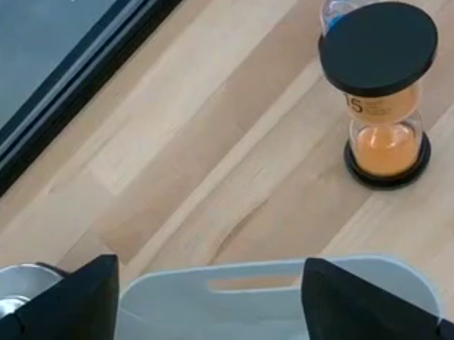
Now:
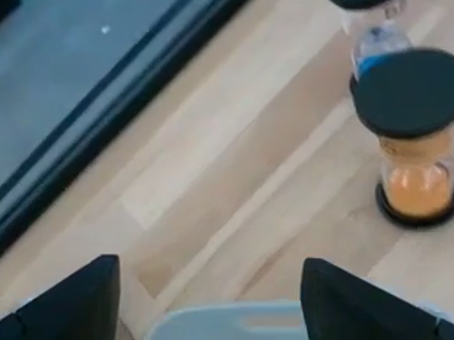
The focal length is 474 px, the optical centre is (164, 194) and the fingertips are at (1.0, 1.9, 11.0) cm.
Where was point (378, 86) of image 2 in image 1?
[346, 42]
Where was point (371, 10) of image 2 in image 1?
out of view
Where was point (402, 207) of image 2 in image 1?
[370, 167]
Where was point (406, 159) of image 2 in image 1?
[374, 117]
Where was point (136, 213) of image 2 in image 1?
[105, 181]
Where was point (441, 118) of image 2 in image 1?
[408, 74]
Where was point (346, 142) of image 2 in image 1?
[315, 103]
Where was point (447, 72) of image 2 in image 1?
[414, 26]
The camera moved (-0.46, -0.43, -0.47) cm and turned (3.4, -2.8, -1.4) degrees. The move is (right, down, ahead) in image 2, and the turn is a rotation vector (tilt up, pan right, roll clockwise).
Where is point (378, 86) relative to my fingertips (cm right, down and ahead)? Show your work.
Match in image 1: (346, 42)
Lens distortion: small
Without the rotation = (346, 42) rotated by (-3.4, 2.8, 1.4) degrees = (373, 74)
Shift in y = 74 − 86 = -12 px
Pixels from centre = 74 − 194 = -120 px
Depth = (focal length × move down − pixels from centre × move ahead) / shift = (474 × (-0.43) − (-120) × (-0.47)) / (-12) = (-203.82 − 56.4) / (-12) = -260.22 / (-12) = 21.7 cm
Right of the camera = (x − centre x) × depth / focal length = (378 − 164) × 21.7 / 474 = 9.8 cm
Down from the camera = (y − centre y) × depth / focal length = (86 − 194) × 21.7 / 474 = -4.9 cm
From the fingertips = (right, down, depth) − fingertips = (9.8, -4.9, 21.7) − (1.0, 1.9, 11.0) = (8.8, -6.8, 10.7) cm
Between the fingers? no
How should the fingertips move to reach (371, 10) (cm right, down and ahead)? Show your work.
Match in image 1: out of view, so can't triangulate
Depth ≈ 24.8 cm
Right of the camera = (x − centre x) × depth / focal length = (371 − 164) × 24.8 / 474 = 10.8 cm
Down from the camera = (y − centre y) × depth / focal length = (10 − 194) × 24.8 / 474 = -9.6 cm
From the fingertips = (right, down, depth) − fingertips = (10.8, -9.6, 24.8) − (1.0, 1.9, 11.0) = (9.8, -11.5, 13.8) cm
Between the fingers? no
